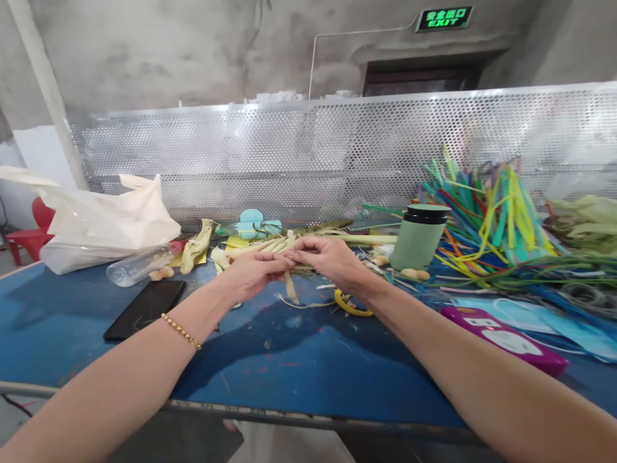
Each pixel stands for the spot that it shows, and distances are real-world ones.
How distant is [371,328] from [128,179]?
50.4cm

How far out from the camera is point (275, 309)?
36.3 cm

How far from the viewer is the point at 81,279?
356 millimetres

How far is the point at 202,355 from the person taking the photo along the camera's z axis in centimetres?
24.5

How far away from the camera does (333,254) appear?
31.5 cm

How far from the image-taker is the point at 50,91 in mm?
1283

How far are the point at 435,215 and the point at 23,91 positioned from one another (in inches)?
114.98

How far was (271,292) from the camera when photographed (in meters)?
0.413

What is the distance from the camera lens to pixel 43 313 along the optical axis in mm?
245

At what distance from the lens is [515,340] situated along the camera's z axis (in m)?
0.341

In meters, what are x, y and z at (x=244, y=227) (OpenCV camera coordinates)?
(-0.199, -0.016, 0.662)

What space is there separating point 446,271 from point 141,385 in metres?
0.619

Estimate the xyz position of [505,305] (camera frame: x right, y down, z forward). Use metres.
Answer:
(0.281, 0.150, 0.446)

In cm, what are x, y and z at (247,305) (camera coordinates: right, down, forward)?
(-10.2, 16.7, 35.8)

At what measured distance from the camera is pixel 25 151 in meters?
1.418

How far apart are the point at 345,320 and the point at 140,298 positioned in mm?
357

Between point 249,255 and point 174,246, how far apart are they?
0.310 meters

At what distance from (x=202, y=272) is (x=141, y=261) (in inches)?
5.73
